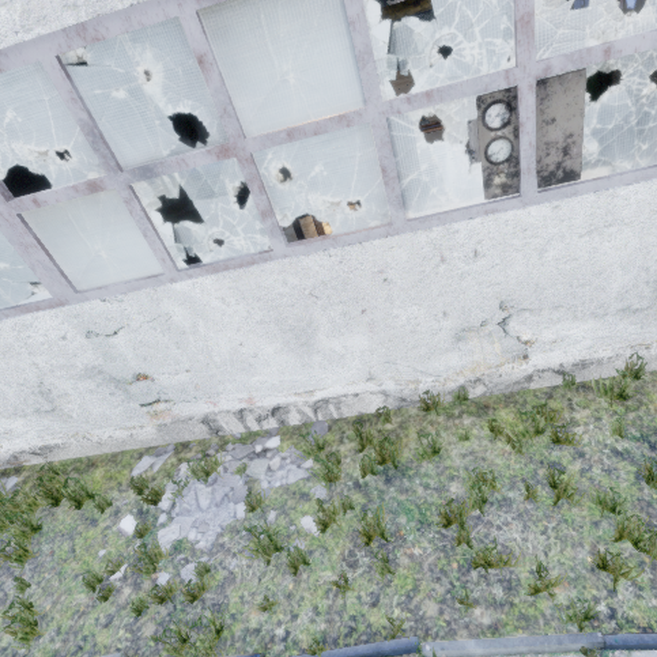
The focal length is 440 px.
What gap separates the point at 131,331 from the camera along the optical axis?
556 centimetres

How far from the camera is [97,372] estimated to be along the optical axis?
6.07 metres

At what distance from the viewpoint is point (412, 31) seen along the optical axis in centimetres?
2436

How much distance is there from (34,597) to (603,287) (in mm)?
7628

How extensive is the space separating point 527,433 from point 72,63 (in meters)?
20.0

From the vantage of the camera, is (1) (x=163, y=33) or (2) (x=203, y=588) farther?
(1) (x=163, y=33)

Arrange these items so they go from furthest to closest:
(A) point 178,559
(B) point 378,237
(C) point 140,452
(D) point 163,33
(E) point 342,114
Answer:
1. (D) point 163,33
2. (C) point 140,452
3. (A) point 178,559
4. (B) point 378,237
5. (E) point 342,114

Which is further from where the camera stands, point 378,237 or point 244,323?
point 244,323

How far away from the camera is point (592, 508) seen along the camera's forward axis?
454 cm

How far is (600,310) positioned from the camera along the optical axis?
4931mm

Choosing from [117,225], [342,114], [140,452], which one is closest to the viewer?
[342,114]

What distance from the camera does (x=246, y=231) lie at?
35.4 ft

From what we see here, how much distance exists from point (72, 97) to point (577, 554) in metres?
6.34

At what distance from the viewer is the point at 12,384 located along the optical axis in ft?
20.8

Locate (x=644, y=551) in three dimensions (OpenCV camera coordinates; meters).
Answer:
(2.91, 2.04, 4.05)

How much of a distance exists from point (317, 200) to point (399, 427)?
19.1ft

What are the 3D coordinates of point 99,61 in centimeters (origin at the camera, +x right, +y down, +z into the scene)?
(-871, -1025, 1630)

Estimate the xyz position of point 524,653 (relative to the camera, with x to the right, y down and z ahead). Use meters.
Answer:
(1.68, 2.74, 3.87)

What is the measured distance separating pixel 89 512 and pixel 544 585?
19.0ft

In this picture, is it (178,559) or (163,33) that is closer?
(178,559)

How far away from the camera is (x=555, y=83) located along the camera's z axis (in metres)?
3.54

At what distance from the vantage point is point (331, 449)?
19.8 feet

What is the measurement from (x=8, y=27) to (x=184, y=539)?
5.55 m
